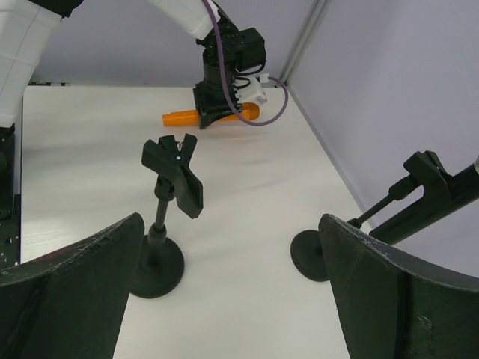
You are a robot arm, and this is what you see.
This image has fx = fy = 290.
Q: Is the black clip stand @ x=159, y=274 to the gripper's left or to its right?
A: Should be left.
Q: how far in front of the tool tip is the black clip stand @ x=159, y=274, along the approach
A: Around 0.115 metres forward.
